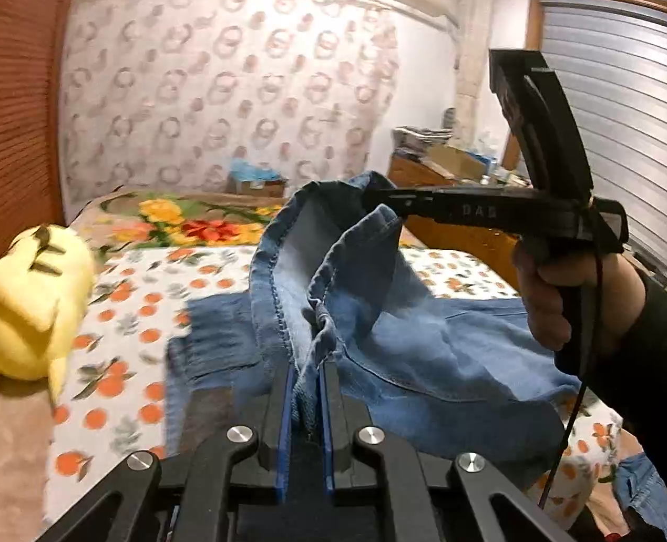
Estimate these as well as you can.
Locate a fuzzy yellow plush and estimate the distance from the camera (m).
(31, 308), 0.360 m
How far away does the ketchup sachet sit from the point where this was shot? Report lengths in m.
I don't see the ketchup sachet anywhere in the frame.
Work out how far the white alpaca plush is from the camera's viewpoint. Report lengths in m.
There isn't a white alpaca plush in this view.
